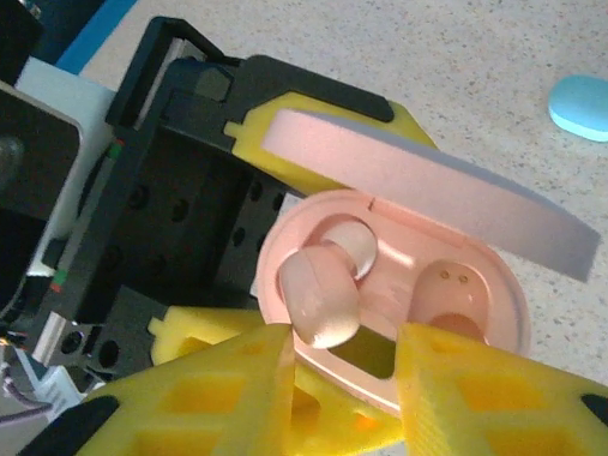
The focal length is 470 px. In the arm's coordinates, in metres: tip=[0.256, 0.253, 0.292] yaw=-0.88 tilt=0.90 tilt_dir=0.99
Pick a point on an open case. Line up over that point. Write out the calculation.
Open case: pixel (499, 294)
Going straight down, the gripper lands at: (345, 347)
Gap right in the image ≈ 0.031 m
Gap up in the image ≈ 0.009 m
Image right, in the arm's axes = (cos(yaw), sin(yaw)) = (cos(-0.88), sin(-0.88)) = (0.637, -0.771)
Image up, in the arm's axes = (-sin(yaw), cos(yaw)) = (0.771, 0.637)
Move = gap right × image right + gap up × image up = 0.031 × (0.637, -0.771) + 0.009 × (0.771, 0.637) = (0.027, -0.018) m
Goal = tip + move = (0.256, 0.253) + (0.027, -0.018) = (0.283, 0.235) m
Length of the move = √(0.027² + (-0.018)²) = 0.032 m
Lined up before the move (within 0.02 m)? 0.032 ≥ 0.02, so no
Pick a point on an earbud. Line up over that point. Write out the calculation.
Earbud: pixel (320, 299)
Going straight down, the gripper lands at: (345, 347)
Gap right in the image ≈ -0.001 m
Gap up in the image ≈ 0.008 m
Image right, in the arm's axes = (cos(yaw), sin(yaw)) = (cos(-0.88), sin(-0.88)) = (0.637, -0.771)
Image up, in the arm's axes = (-sin(yaw), cos(yaw)) = (0.771, 0.637)
Move = gap right × image right + gap up × image up = -0.001 × (0.637, -0.771) + 0.008 × (0.771, 0.637) = (0.006, 0.006) m
Goal = tip + move = (0.256, 0.253) + (0.006, 0.006) = (0.262, 0.259) m
Length of the move = √(0.006² + 0.006²) = 0.008 m
Lined up before the move (within 0.02 m)? 0.008 < 0.02, so yes
